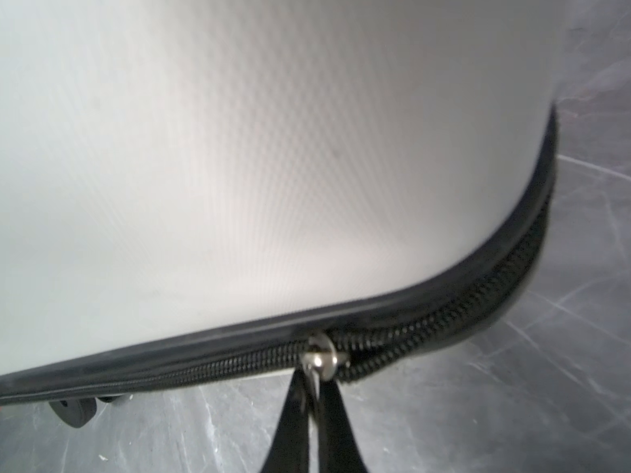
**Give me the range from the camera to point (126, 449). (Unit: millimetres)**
Approximately 257mm.

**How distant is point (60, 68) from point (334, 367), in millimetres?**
~86mm

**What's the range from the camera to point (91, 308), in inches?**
It's 3.5in away.

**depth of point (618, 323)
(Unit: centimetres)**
That's 12.6cm.

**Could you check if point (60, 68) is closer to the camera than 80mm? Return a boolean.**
true

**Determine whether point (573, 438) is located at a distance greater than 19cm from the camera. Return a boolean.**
false

